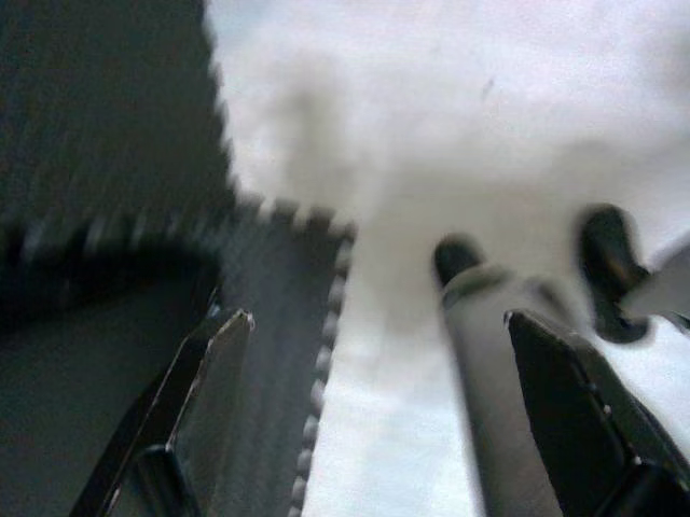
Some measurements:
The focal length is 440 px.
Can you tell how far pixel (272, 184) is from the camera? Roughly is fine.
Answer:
Approximately 64 centimetres
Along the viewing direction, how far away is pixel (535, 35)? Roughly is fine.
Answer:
Approximately 58 centimetres
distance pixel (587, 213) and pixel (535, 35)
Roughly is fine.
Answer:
Approximately 25 centimetres
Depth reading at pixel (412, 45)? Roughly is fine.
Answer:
Approximately 59 centimetres
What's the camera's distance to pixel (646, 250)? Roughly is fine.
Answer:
Approximately 58 centimetres
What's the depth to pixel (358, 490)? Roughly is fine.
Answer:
Approximately 68 centimetres
